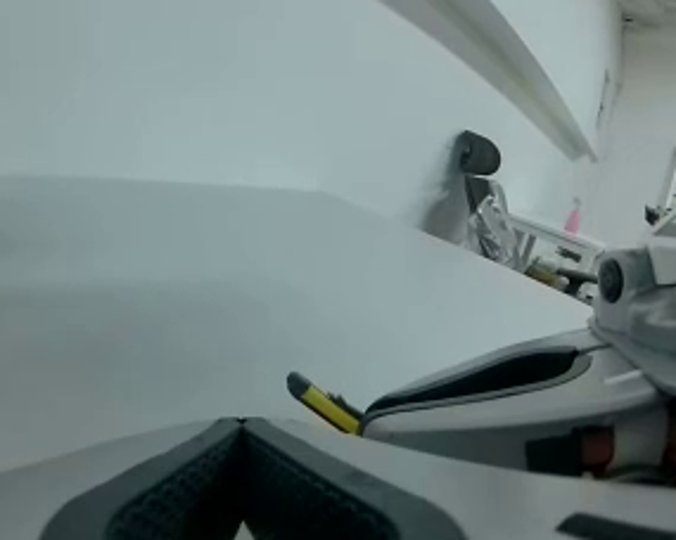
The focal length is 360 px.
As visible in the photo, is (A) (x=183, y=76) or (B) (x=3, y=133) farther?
(A) (x=183, y=76)

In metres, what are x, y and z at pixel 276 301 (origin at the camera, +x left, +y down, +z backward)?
(0.062, 0.034, -0.366)

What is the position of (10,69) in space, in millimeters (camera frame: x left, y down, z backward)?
(527, -342, -378)

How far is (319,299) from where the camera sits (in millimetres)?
399

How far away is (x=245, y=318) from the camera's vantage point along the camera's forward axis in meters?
0.319

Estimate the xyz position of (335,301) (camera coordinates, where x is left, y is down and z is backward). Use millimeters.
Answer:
(2, 36, -406)

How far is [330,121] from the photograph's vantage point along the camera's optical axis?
94.3 centimetres

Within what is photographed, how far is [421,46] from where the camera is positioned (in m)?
1.092

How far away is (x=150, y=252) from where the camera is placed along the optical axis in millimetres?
370

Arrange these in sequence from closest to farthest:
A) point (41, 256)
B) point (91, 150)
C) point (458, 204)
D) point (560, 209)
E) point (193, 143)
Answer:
point (41, 256)
point (91, 150)
point (193, 143)
point (458, 204)
point (560, 209)

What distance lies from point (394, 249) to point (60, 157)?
64.4 cm

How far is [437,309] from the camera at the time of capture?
0.474m

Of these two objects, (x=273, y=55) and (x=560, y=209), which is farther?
(x=560, y=209)

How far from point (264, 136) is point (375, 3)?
21.31 inches

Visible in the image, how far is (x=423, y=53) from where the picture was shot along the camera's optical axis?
3.650ft

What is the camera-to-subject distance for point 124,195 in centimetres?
52.3

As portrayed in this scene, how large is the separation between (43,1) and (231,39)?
38.8 centimetres

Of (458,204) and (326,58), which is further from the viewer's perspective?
(458,204)

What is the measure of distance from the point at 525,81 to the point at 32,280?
7.114ft

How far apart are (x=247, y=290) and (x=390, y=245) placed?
0.371 meters

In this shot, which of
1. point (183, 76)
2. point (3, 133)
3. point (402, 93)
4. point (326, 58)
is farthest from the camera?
point (402, 93)

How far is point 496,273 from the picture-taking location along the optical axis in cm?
70.3

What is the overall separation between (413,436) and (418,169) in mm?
1289
